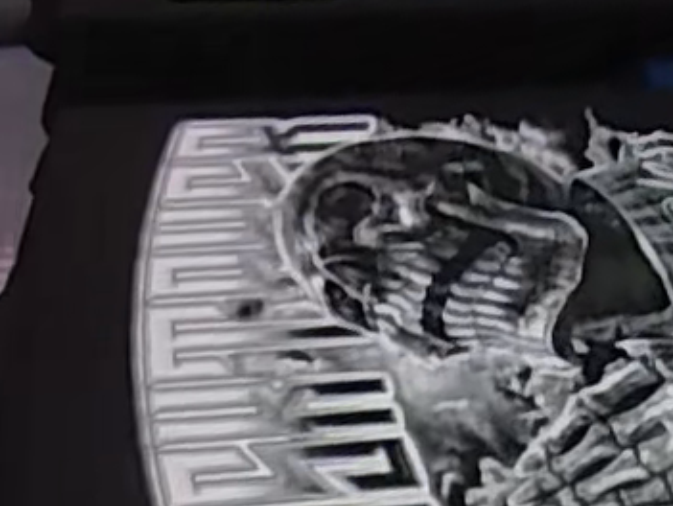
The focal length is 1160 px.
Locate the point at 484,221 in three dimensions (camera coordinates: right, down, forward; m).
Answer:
(0.092, -0.020, 0.725)

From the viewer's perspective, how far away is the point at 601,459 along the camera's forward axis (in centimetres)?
61.4

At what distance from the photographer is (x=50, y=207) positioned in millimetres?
734

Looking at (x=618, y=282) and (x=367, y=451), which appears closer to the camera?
(x=367, y=451)

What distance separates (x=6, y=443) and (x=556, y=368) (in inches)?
11.90

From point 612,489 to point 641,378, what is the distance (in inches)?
2.98

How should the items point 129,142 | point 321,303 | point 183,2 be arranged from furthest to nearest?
1. point 183,2
2. point 129,142
3. point 321,303

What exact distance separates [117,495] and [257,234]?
7.21 inches

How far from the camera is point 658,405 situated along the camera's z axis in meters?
0.64

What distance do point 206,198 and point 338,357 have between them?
0.486 ft

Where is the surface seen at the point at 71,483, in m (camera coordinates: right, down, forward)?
(-0.136, 0.119, 0.608)

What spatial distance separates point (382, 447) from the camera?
0.61m

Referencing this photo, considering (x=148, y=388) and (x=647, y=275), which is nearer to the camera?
(x=148, y=388)

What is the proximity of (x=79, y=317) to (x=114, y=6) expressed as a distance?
0.964 ft

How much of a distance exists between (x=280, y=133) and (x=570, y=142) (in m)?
0.19

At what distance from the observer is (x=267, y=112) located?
789 mm

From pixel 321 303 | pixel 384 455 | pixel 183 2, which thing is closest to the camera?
pixel 384 455

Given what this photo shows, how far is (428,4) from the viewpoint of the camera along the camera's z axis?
2.914 ft

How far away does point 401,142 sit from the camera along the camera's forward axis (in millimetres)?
774

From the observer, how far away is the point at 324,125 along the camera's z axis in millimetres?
783

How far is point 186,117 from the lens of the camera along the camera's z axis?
30.58 inches

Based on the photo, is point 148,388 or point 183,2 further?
point 183,2

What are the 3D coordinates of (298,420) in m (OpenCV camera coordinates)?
(-0.020, 0.088, 0.621)
